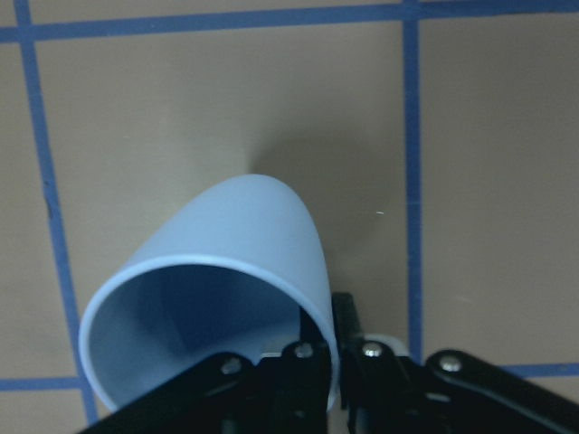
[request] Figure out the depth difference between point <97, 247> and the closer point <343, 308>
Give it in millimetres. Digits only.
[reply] 146
